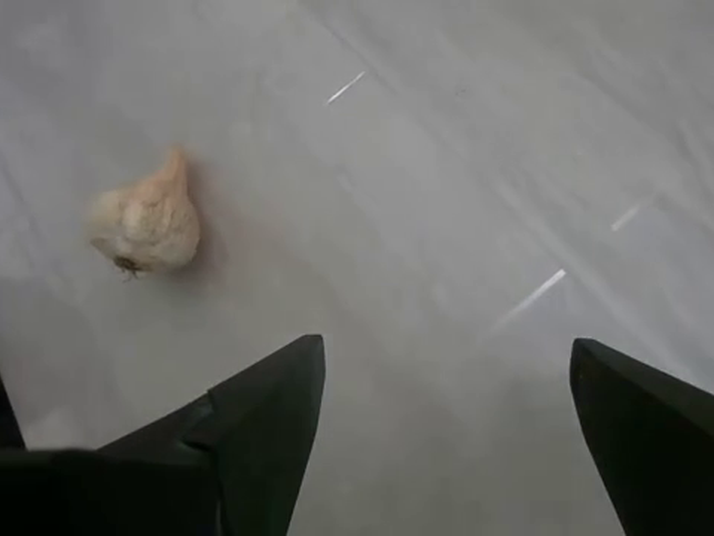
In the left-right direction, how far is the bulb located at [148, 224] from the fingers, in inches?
4.4in left.

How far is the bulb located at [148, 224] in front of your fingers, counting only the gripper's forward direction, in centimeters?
8.3cm.

